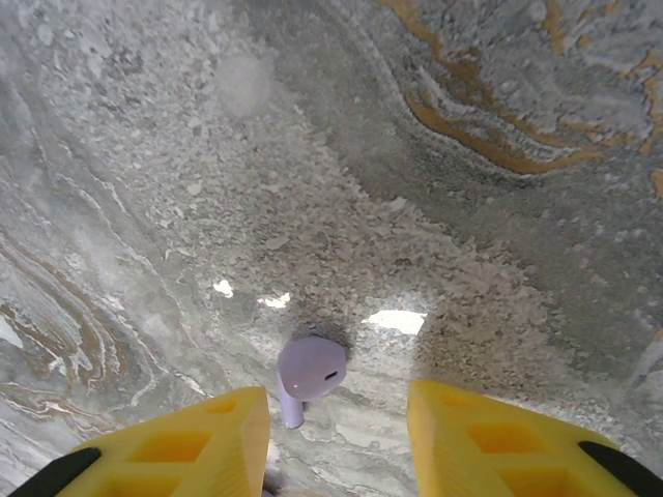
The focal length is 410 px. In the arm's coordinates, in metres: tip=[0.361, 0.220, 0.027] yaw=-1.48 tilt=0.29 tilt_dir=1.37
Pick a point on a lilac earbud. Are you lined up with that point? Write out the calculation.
Lilac earbud: pixel (312, 362)
Spot straight below the gripper: (344, 382)
Gap right in the picture: about -0.008 m
Gap up in the picture: about 0.006 m
Picture right, in the arm's axes = (cos(yaw), sin(yaw)) = (cos(-1.48), sin(-1.48)) = (0.091, -0.996)
Picture up, in the arm's axes = (-sin(yaw), cos(yaw)) = (0.996, 0.091)
Move = gap right * picture right + gap up * picture up = -0.008 * (0.091, -0.996) + 0.006 * (0.996, 0.091) = (0.005, 0.009) m
Target = tip + move = (0.361, 0.220) + (0.005, 0.009) = (0.366, 0.229) m
Distance to move = sqrt(0.005^2 + 0.009^2) = 0.010 m
Lined up (within 0.02 m)? 0.010 < 0.02, so yes
